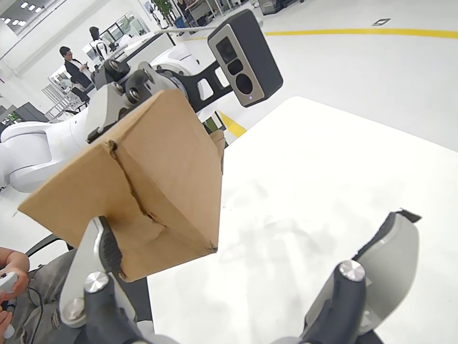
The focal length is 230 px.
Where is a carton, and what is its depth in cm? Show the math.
Position in the image: (160, 183)
Opposite edges: (94, 141), (194, 259)
Size in pixels = sqrt((194 - 94)**2 + (259 - 141)**2) = 155 px
Real size ~ 8.5 cm
Distance from the camera = focal length * real size / size in pixels = 230 * 8.5 / 155 = 12.6 cm
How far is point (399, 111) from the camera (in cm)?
121.5
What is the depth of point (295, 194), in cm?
44.6
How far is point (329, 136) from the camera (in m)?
0.488
